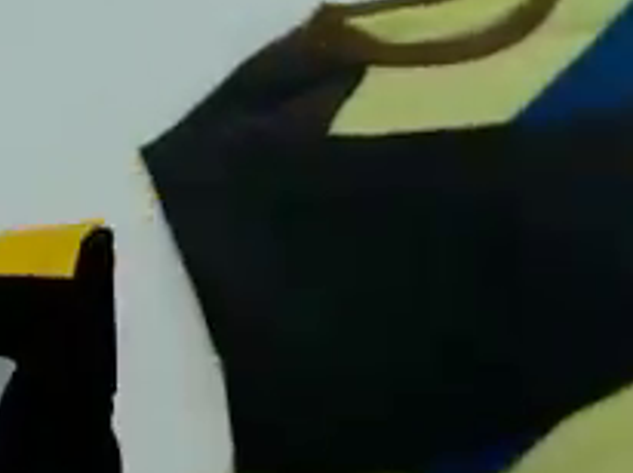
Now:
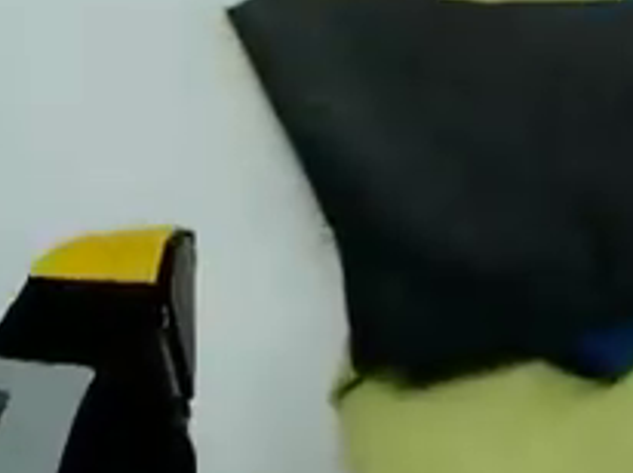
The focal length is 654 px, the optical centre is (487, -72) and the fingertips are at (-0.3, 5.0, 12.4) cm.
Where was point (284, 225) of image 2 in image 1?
[180, 353]
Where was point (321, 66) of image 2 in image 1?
[218, 208]
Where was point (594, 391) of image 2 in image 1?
out of view
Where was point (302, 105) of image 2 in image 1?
[200, 247]
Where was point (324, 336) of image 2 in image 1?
[212, 453]
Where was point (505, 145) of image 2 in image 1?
[380, 281]
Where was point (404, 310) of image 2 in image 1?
[280, 431]
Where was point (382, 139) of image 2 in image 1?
[270, 278]
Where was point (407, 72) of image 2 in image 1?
[295, 212]
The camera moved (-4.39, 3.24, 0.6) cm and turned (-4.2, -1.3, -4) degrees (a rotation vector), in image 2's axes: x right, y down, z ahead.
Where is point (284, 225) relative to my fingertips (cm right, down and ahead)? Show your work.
Match in image 1: (180, 353)
Lens distortion: too large to triangulate
Estimated depth ≈ 17.1 cm
Right of the camera ≈ -6.0 cm
Down from the camera ≈ 8.7 cm
From the fingertips = (right, down, depth) − fingertips = (-6.0, 8.7, 17.1) − (-0.3, 5.0, 12.4) = (-5.7, 3.7, 4.7) cm
Between the fingers? no
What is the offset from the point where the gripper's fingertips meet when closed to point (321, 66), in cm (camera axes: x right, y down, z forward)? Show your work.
Match in image 1: (218, 208)
Lens distortion: too large to triangulate
Estimated depth ≈ 21.7 cm
Right of the camera ≈ -5.7 cm
Down from the camera ≈ 4.8 cm
From the fingertips = (right, down, depth) − fingertips = (-5.7, 4.8, 21.7) − (-0.3, 5.0, 12.4) = (-5.4, -0.2, 9.3) cm
Between the fingers? no
